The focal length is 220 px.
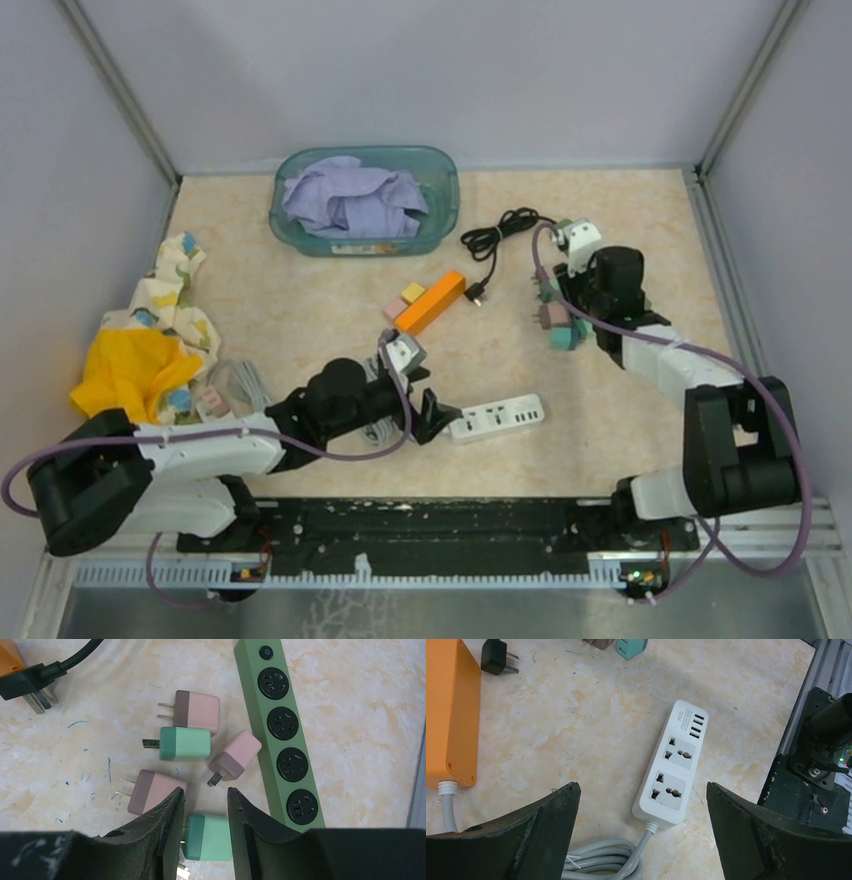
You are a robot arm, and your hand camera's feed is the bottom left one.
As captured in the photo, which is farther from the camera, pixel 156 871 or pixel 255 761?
pixel 255 761

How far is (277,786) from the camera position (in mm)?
223

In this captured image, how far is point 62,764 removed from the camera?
0.204 metres

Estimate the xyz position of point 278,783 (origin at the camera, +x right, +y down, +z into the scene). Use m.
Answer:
(0.067, 0.023, 0.223)

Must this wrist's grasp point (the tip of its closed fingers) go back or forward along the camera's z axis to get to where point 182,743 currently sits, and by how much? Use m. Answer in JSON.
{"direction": "forward", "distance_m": 0.042}

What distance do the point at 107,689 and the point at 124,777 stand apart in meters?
0.093

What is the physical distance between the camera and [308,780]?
0.230m

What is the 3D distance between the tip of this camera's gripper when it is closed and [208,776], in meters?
0.086

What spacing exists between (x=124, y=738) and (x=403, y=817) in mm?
372

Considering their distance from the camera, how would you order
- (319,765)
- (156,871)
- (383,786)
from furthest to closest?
(383,786)
(319,765)
(156,871)

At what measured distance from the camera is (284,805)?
0.222m

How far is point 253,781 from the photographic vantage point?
0.247 metres

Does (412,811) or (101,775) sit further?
(412,811)

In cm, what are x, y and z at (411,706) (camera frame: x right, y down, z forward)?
(29.6, -8.2, 32.1)

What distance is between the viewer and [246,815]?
0.302ft

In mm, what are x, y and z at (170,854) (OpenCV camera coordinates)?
(-18, 38, 88)

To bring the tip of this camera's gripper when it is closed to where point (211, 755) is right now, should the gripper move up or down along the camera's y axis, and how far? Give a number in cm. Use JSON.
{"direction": "up", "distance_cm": 2.6}

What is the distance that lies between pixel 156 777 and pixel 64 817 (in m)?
0.095

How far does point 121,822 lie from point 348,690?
0.329m

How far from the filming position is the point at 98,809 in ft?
0.676

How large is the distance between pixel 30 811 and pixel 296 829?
0.252 meters

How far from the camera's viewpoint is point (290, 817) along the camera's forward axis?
8.68 inches

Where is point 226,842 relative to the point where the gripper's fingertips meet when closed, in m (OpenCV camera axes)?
(0.016, 0.056, 0.054)

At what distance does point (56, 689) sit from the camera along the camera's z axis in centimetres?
21.0

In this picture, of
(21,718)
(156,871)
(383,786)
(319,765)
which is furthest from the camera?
(383,786)

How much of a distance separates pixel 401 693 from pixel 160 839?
40.7cm

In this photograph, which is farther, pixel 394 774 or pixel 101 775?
pixel 394 774
